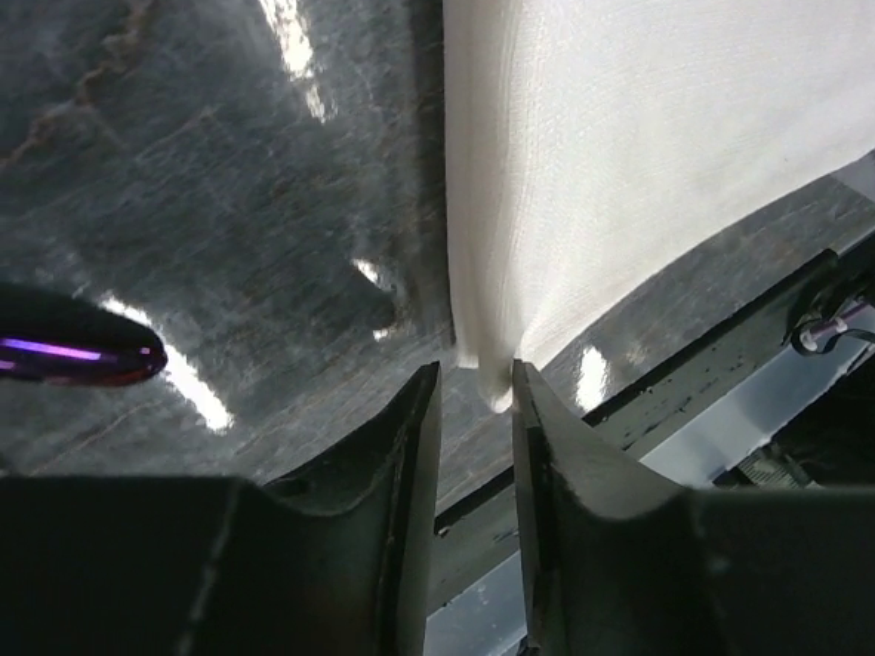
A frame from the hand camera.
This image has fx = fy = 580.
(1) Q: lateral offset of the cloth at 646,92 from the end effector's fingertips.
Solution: 4.1 centimetres to the right.
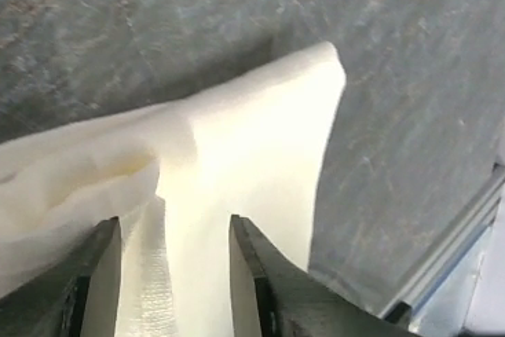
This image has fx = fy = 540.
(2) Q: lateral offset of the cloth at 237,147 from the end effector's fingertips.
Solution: 2.2 centimetres to the right.
